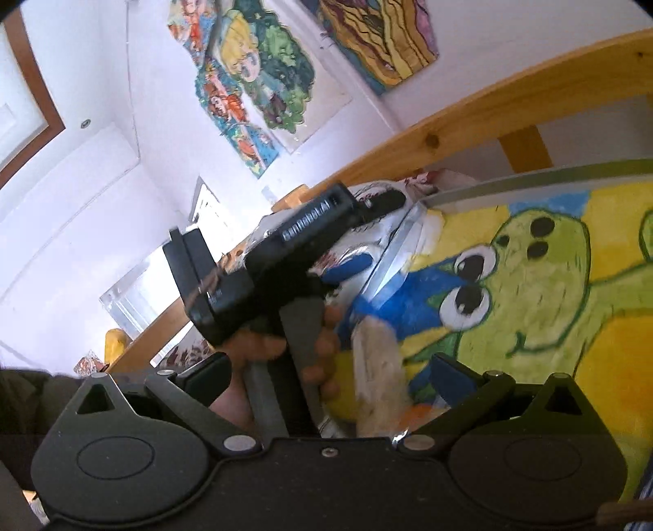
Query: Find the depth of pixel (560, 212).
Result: Depth: 19.3 centimetres.
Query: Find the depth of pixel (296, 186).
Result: Depth: 77.4 centimetres.
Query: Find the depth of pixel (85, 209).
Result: Depth: 184.9 centimetres.
